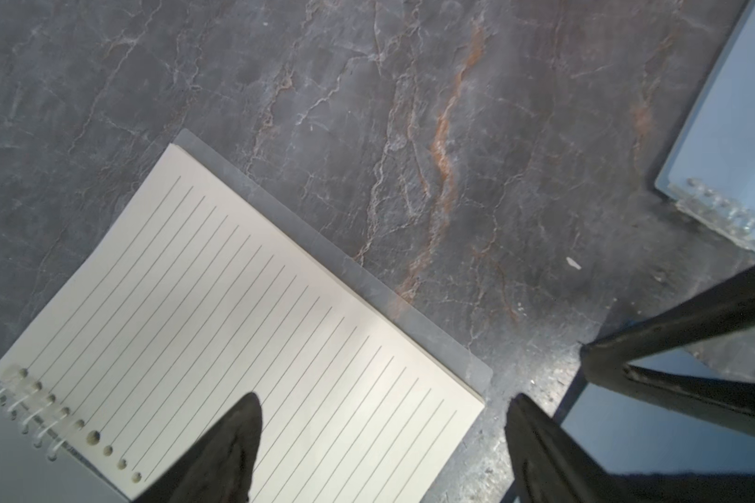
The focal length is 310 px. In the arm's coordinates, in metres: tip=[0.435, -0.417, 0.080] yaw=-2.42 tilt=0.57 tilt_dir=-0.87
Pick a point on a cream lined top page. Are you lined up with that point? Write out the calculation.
Cream lined top page: at (198, 313)
Spot straight below the gripper: (385, 343)
Error right in the image: about -0.100 m
Error up in the image: about 0.015 m
Image right, in the arm's axes = (cos(yaw), sin(yaw)) = (cos(-2.42), sin(-2.42)) = (-0.751, -0.661)
Image up, in the arm's axes = (-sin(yaw), cos(yaw)) = (0.661, -0.751)
Move = error right * image right + error up * image up = -0.100 * (-0.751, -0.661) + 0.015 * (0.661, -0.751) = (0.085, 0.055) m
Goal = tip + move = (0.435, -0.417) + (0.085, 0.055) = (0.520, -0.362) m
Length of the move = sqrt(0.085^2 + 0.055^2) = 0.101 m
Lined up (within 0.02 m)? 0.101 >= 0.02, so no
